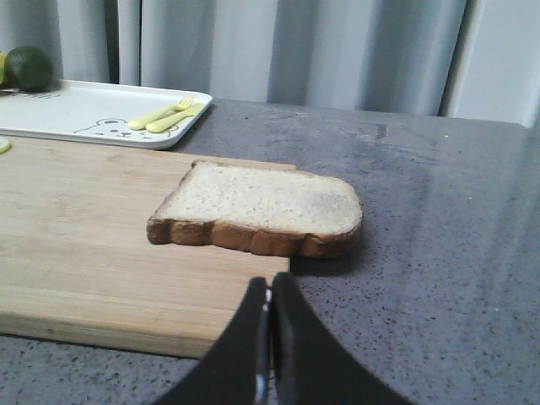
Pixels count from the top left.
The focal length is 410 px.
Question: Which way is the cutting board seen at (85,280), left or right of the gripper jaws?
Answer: Left

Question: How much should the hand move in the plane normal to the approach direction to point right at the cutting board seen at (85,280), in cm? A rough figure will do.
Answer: 10 centimeters left and 5 centimeters down

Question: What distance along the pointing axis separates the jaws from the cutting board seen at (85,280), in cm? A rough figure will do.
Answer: 10 centimeters

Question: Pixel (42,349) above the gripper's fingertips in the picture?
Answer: No

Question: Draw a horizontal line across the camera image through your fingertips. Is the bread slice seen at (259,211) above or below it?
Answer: Above

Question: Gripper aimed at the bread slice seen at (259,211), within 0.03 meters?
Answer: No

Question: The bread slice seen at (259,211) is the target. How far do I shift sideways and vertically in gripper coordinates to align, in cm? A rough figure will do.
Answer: 1 centimeter left and 4 centimeters down

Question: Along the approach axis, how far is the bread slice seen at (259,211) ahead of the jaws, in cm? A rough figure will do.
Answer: 16 centimeters

